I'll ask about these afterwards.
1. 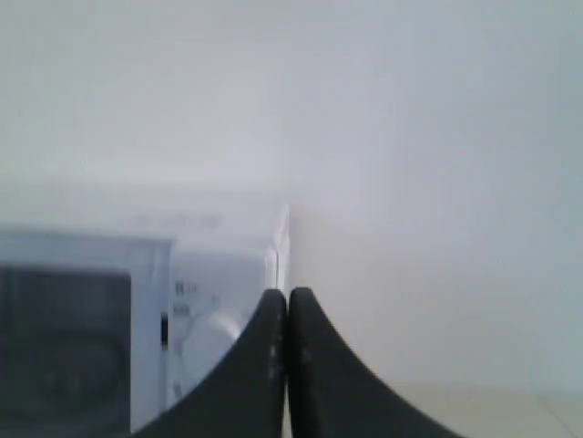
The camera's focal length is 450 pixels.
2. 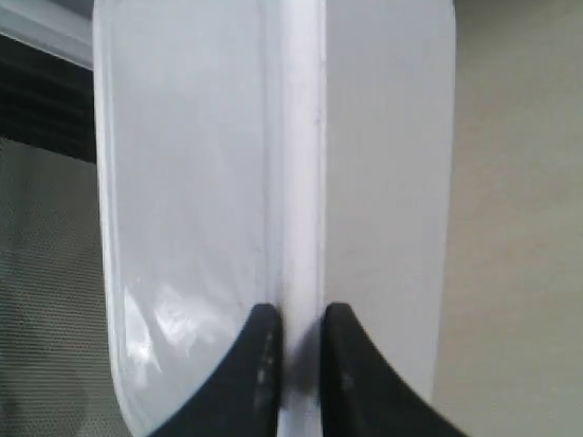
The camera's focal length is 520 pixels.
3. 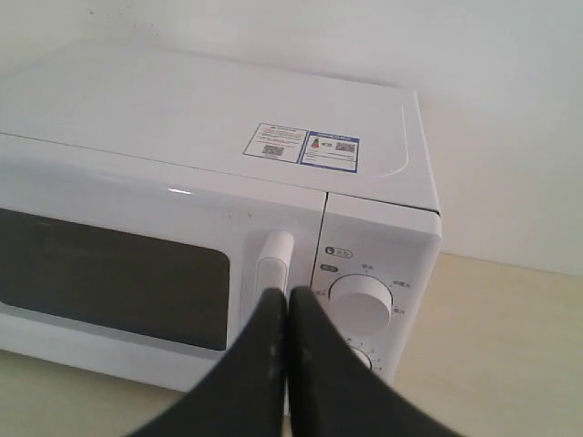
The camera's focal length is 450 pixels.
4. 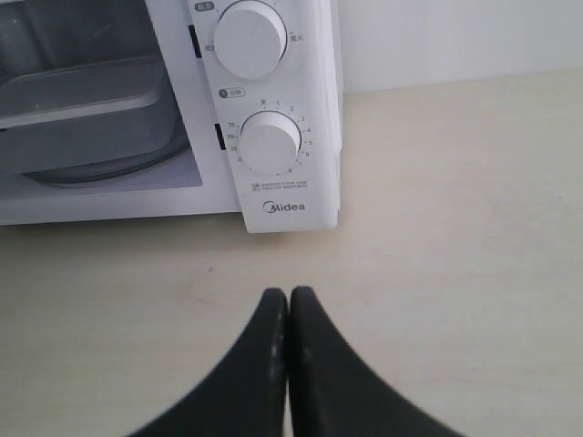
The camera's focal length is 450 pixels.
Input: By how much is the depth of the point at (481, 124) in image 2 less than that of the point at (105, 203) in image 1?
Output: 205 mm
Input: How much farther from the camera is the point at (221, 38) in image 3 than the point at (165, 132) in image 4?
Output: 116 mm
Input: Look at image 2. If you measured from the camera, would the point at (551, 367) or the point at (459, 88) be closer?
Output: the point at (551, 367)
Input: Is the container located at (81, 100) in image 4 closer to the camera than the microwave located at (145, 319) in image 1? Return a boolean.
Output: false
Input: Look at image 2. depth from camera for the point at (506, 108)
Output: 287 mm
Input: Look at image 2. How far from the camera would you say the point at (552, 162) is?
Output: 263 mm
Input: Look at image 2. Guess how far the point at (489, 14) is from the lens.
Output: 305 mm
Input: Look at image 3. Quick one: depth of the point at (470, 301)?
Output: 608 mm
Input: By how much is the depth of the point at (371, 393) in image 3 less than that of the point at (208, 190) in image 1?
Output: 587 mm
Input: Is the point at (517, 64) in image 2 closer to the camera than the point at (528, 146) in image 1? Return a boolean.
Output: true
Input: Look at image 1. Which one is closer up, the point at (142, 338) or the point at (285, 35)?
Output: the point at (142, 338)
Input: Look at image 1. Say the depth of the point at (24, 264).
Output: 359 mm
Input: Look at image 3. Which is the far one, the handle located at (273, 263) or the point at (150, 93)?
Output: the point at (150, 93)
